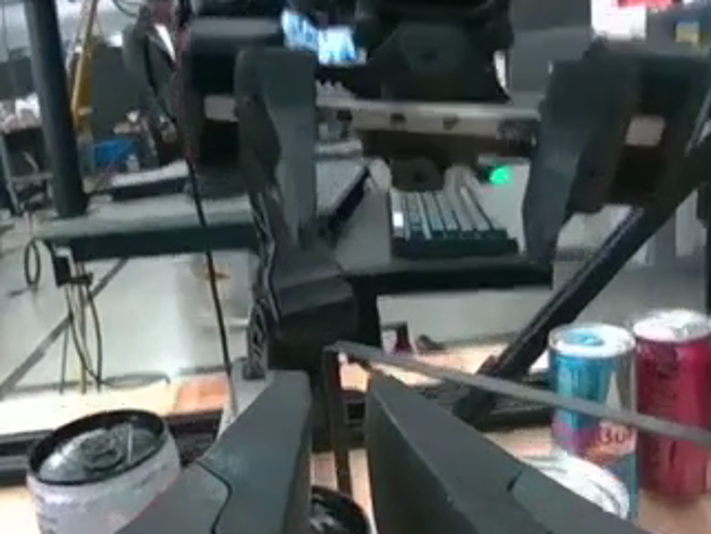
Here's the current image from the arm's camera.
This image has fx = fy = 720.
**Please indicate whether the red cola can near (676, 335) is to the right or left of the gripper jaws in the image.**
right

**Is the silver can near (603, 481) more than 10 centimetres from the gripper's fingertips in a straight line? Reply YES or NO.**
YES

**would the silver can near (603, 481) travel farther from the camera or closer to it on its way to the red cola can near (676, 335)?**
farther

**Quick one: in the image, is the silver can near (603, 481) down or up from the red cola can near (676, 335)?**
down

